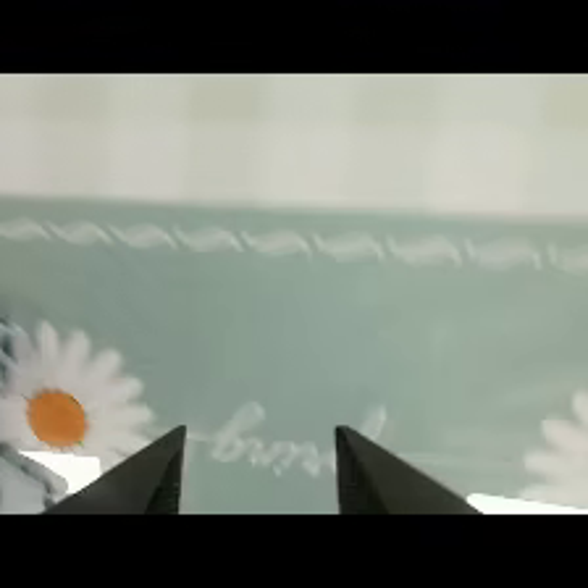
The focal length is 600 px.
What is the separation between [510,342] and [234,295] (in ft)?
0.467

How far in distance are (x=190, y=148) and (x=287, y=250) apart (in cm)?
7.2

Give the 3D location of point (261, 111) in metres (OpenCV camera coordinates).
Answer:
(0.003, -0.106, 0.297)

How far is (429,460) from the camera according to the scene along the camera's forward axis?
327mm

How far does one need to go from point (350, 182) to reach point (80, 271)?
159 millimetres

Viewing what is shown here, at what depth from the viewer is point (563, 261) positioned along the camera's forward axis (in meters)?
0.283

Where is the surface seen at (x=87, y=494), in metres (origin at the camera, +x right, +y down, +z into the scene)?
(-0.039, 0.039, 0.140)

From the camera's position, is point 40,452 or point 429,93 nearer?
point 429,93

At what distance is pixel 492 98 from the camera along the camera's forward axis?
0.273 m

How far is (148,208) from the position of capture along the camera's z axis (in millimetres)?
322

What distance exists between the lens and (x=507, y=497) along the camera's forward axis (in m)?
0.325

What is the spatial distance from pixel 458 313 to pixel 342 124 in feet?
0.358

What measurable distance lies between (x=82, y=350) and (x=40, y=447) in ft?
0.248

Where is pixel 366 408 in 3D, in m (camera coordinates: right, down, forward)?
(0.060, 0.044, 0.327)

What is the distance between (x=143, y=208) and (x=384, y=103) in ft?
0.440

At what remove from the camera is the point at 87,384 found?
36.4cm

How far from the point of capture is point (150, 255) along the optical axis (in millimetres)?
331

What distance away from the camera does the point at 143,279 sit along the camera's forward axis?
1.101ft

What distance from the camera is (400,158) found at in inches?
11.31
